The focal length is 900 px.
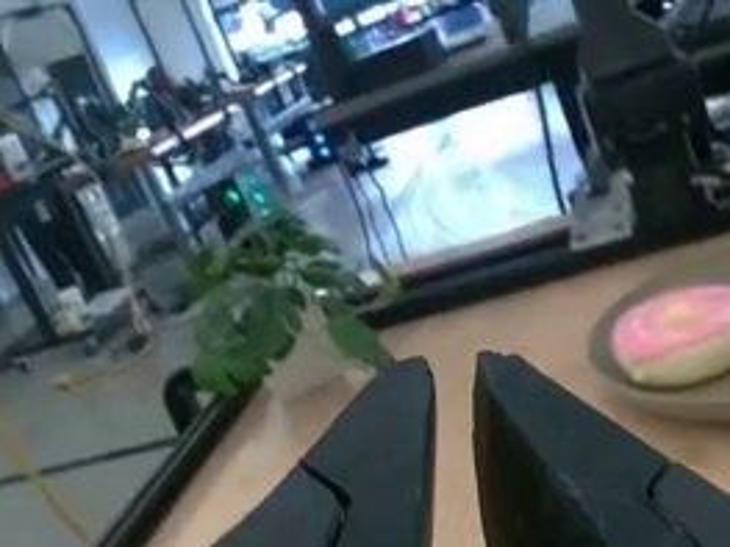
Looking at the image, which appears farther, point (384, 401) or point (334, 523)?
point (384, 401)

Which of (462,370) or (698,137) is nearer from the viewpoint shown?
(462,370)

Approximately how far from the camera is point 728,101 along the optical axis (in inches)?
36.85

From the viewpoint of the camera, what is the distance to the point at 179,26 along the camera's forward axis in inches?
183.14

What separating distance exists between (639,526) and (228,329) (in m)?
0.608

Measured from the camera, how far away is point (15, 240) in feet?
12.993

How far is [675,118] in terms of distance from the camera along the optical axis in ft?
2.195

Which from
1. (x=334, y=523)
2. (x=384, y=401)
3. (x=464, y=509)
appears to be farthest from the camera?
(x=464, y=509)

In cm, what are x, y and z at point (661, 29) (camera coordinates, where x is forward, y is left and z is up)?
(65.3, -21.9, 18.0)

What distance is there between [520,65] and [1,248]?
3.420 meters

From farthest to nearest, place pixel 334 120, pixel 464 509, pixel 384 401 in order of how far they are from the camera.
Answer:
pixel 334 120 > pixel 464 509 > pixel 384 401

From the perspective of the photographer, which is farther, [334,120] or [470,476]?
[334,120]

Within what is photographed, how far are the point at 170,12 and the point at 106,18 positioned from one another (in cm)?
32.8

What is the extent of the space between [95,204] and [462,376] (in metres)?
3.613

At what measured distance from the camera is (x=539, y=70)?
1.052m

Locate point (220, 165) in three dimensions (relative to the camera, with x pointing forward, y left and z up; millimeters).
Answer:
(4157, 670, 506)

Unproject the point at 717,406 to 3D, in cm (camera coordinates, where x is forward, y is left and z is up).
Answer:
(44.4, -17.2, -6.5)

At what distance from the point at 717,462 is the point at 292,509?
417mm

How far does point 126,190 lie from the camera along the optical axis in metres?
4.059

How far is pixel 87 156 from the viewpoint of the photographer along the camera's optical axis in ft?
13.217

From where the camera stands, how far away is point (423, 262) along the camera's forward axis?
0.838 metres

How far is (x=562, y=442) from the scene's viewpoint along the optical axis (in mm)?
80
